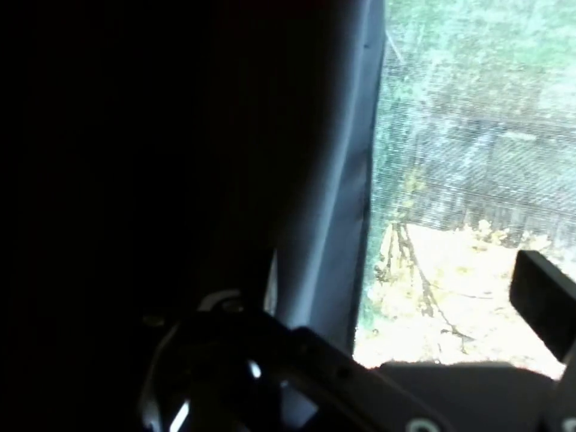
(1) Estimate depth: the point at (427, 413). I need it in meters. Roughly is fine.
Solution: 0.07 m.
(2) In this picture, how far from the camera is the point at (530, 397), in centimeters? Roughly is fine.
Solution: 8 cm.
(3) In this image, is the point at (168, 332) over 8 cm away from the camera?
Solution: Yes.
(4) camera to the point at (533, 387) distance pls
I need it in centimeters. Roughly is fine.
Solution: 9 cm.
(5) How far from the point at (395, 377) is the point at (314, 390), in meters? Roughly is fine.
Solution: 0.02 m.
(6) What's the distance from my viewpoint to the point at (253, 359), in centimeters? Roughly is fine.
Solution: 10 cm.
